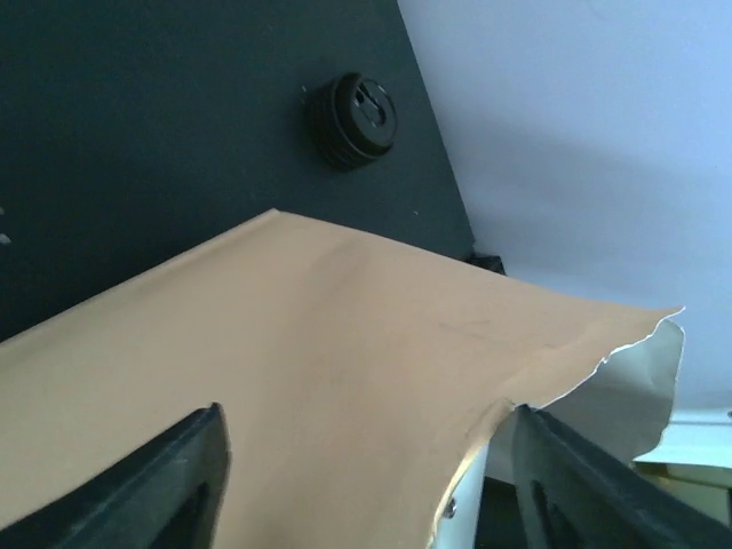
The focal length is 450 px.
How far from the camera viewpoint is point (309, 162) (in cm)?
43.7

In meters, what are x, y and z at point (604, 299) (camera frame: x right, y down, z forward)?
(0.334, 0.030, 0.629)

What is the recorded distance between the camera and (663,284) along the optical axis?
1.879 feet

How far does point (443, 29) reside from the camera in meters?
0.574

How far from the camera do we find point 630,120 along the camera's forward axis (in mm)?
510

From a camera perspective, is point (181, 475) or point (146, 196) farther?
point (146, 196)

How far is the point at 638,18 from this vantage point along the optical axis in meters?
0.466

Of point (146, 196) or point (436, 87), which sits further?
point (436, 87)

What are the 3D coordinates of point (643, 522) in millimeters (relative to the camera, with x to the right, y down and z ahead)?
(33, 29, 53)

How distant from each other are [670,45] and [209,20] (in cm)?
45.6

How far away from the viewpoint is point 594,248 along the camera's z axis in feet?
1.975

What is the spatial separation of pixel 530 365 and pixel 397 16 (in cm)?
55.4

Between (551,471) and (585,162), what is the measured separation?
56.7cm

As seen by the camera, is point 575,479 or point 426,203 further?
point 426,203

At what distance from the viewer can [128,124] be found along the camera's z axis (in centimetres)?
31.5

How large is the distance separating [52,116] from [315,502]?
297 mm

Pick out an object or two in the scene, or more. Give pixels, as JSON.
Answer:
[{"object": "brown paper", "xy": [285, 366]}]

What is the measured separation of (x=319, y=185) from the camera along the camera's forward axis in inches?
17.51
